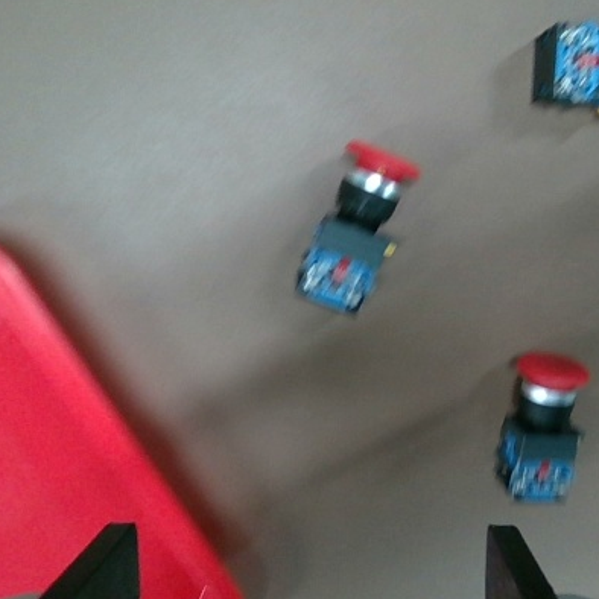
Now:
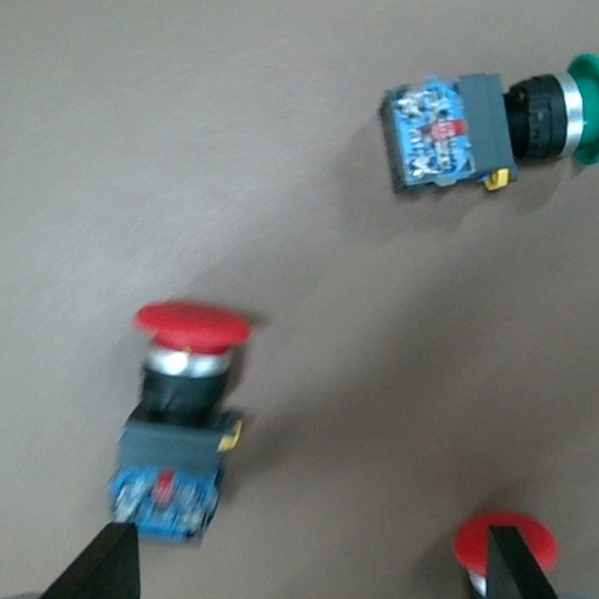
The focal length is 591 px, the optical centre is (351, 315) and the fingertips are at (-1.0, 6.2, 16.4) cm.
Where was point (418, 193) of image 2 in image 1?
[550, 106]
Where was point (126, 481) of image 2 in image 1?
[318, 259]
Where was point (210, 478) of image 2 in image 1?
[373, 272]
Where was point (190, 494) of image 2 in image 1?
[357, 280]
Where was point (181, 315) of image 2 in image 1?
[380, 150]
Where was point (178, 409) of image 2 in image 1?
[364, 217]
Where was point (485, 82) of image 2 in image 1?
out of view
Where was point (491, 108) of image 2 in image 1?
out of view
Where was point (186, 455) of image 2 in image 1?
[361, 251]
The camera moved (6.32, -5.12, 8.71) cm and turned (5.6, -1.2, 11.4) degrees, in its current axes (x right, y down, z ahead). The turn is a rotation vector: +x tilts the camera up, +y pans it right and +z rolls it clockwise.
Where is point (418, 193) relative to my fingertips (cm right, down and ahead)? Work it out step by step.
Match in image 1: (550, 106)
Lens distortion: small
Without the rotation = (550, 106) rotated by (-5.6, 1.2, -11.4) degrees = (519, 133)
Shift in x = 519 - 418 = 101 px
Pixels from centre = 519 - 351 = 168 px
Depth = (focal length * move right - pixels from centre * move ahead) / shift = (591 * 6.32 - 168 * 8.71) / 101 = (3735.12 - 1463.28) / 101 = 2271.84 / 101 = 22.5 cm
Right of the camera = (x - centre x) * depth / focal length = (418 - 351) * 22.5 / 591 = 2.6 cm
Down from the camera = (y - centre y) * depth / focal length = (193 - 315) * 22.5 / 591 = -4.6 cm
From the fingertips = (right, down, depth) - fingertips = (2.6, -4.6, 22.5) - (-1.0, 6.2, 16.4) = (3.6, -10.8, 6.1) cm
Between the fingers? no
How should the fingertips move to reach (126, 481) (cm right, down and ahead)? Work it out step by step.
Match in image 1: (318, 259)
Lens distortion: small
Without the rotation = (318, 259) rotated by (-5.6, 1.2, -11.4) degrees = (326, 323)
Shift in x = 326 - 126 = 200 px
Pixels from centre = 326 - 351 = -25 px
Depth = (focal length * move right - pixels from centre * move ahead) / shift = (591 * 6.32 - (-25) * 8.71) / 200 = (3735.12 - (-217.75)) / 200 = 3952.87 / 200 = 19.8 cm
Right of the camera = (x - centre x) * depth / focal length = (126 - 351) * 19.8 / 591 = -7.5 cm
Down from the camera = (y - centre y) * depth / focal length = (481 - 315) * 19.8 / 591 = 5.6 cm
From the fingertips = (right, down, depth) - fingertips = (-7.5, 5.6, 19.8) - (-1.0, 6.2, 16.4) = (-6.5, -0.6, 3.4) cm
Between the fingers? no
